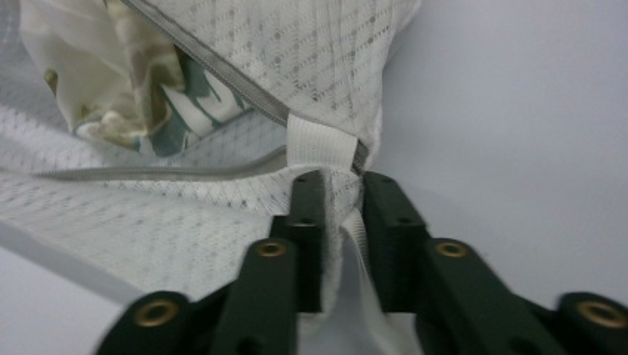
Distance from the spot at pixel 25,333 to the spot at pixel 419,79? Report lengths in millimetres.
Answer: roughly 223 mm
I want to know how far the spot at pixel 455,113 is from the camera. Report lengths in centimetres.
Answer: Roughly 14.8 cm from the viewpoint.
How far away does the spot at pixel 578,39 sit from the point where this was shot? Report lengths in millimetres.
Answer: 169 mm, roughly.
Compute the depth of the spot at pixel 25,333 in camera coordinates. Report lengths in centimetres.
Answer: Close to 14.8 cm.
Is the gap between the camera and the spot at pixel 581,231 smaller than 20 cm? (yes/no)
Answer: Yes.
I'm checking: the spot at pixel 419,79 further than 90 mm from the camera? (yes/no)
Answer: Yes.
